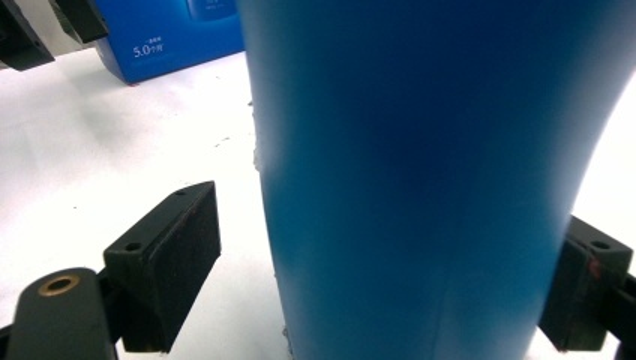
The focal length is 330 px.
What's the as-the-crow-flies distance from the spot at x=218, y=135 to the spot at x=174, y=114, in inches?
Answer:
2.6 inches
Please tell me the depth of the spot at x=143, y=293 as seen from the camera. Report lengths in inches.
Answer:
2.5 inches
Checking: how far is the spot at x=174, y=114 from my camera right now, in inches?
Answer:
11.8 inches
